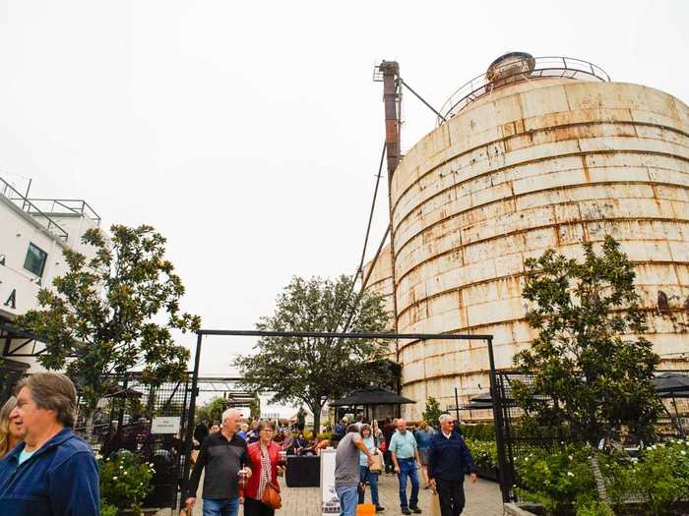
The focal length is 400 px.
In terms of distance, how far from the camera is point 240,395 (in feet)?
143

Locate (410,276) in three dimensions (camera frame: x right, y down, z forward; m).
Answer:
(3.80, 1.07, 23.05)

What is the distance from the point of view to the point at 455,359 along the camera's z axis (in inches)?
745

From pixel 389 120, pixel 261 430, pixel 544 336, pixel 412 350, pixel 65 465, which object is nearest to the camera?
pixel 65 465

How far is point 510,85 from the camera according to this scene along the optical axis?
2466cm

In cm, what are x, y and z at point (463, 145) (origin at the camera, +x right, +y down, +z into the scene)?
(626, -593, 2128)

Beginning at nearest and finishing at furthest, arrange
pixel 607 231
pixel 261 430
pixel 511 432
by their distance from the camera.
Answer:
pixel 261 430 → pixel 511 432 → pixel 607 231

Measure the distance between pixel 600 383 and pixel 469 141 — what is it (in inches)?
668

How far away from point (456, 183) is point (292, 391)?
14220 millimetres

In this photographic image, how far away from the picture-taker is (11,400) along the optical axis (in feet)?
9.57

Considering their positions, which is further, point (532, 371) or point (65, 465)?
point (532, 371)

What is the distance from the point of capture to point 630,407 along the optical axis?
21.1ft

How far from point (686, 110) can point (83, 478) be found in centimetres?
2720

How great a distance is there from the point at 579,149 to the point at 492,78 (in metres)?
10.1

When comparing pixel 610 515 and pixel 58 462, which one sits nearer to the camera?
pixel 58 462

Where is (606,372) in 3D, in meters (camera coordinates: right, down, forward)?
(4.26, 1.86, 6.55)

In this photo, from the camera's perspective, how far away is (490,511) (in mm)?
8266

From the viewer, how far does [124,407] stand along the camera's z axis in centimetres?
771

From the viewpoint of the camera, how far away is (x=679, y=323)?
15773mm

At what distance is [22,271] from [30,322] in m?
10.7

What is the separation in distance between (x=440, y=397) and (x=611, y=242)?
1356 cm

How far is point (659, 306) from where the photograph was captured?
1598cm

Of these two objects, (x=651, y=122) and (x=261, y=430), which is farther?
(x=651, y=122)
